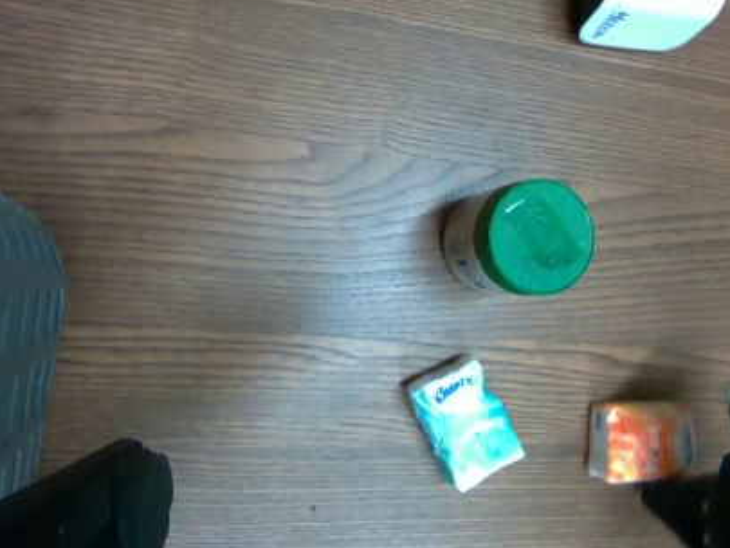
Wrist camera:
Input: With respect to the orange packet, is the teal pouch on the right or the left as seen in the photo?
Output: left
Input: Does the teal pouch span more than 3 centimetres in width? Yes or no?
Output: yes
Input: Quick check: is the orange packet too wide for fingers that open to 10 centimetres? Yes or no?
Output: no
